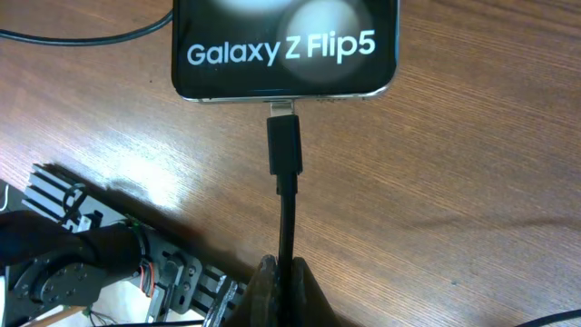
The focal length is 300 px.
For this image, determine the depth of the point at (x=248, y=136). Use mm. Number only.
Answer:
331
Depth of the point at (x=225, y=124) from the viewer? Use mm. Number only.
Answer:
340
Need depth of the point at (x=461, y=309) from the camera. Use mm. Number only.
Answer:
267
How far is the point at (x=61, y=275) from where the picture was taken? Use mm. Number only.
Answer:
231
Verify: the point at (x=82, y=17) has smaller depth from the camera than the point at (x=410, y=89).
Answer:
No
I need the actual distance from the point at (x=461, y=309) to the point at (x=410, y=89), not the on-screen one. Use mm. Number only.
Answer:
209
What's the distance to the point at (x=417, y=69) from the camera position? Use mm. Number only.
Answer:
279
